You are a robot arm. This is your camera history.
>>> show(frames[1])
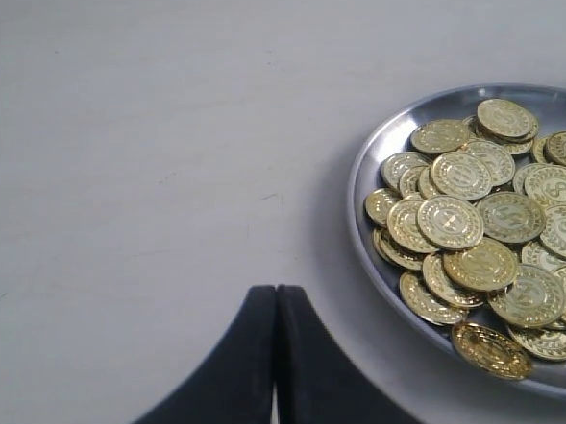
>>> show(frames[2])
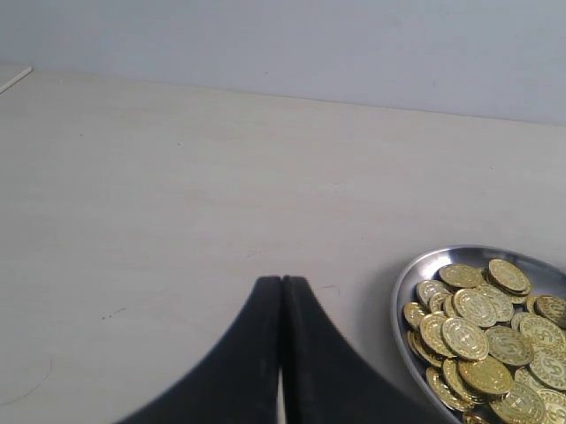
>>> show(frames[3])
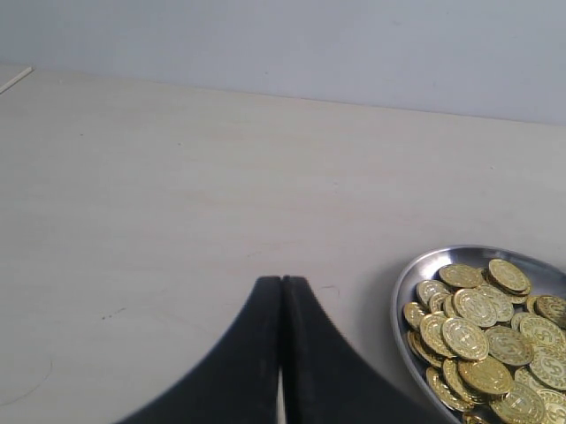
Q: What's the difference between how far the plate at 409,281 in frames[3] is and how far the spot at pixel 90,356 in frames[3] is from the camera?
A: 7.1 centimetres.
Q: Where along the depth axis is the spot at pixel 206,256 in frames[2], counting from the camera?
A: 36.1 centimetres.
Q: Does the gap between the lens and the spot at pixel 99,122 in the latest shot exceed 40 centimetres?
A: Yes.
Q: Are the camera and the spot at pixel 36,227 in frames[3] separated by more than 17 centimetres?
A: Yes.
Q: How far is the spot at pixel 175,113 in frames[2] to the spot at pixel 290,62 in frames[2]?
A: 17.7 centimetres.
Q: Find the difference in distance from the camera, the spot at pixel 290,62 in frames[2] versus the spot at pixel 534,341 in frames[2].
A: 30.0 centimetres.
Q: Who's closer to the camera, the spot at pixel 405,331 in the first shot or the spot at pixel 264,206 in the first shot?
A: The spot at pixel 405,331 in the first shot.
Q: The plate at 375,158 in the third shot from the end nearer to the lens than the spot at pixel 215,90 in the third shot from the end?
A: Yes.
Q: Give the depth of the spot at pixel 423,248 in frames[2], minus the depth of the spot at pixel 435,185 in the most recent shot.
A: -9.3 centimetres.
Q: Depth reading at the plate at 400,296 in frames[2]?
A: 33.3 centimetres.
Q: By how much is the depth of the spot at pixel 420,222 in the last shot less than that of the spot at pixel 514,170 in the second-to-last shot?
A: 10.6 centimetres.
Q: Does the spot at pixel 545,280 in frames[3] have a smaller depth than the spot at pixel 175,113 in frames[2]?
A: Yes.
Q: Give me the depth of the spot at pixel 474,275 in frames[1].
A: 22.9 centimetres.
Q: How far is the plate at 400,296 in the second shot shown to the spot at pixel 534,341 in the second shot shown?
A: 9.7 centimetres.
